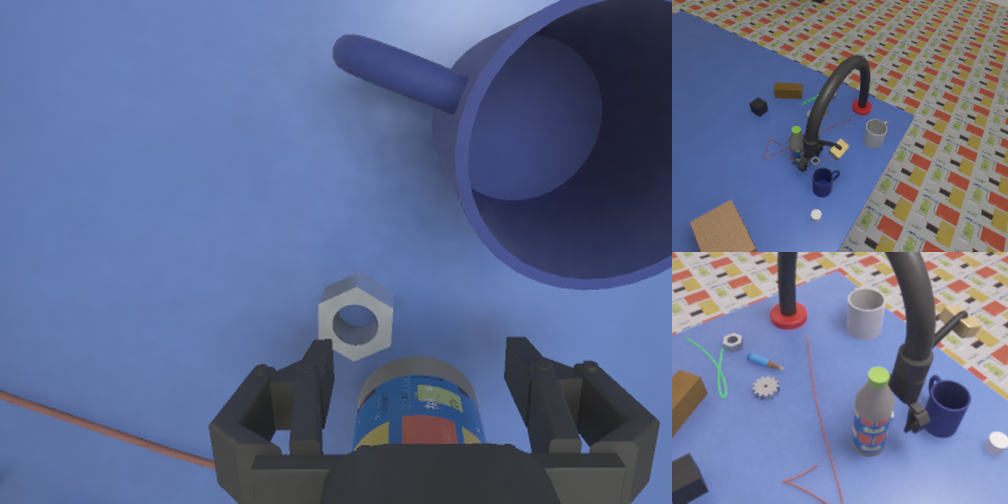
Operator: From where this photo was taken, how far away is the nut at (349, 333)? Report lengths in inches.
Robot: 8.3
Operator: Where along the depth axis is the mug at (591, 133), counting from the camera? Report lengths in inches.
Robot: 6.7
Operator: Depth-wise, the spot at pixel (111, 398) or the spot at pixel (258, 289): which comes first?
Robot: spot at pixel (258, 289)
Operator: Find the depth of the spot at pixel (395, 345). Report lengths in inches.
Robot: 8.7
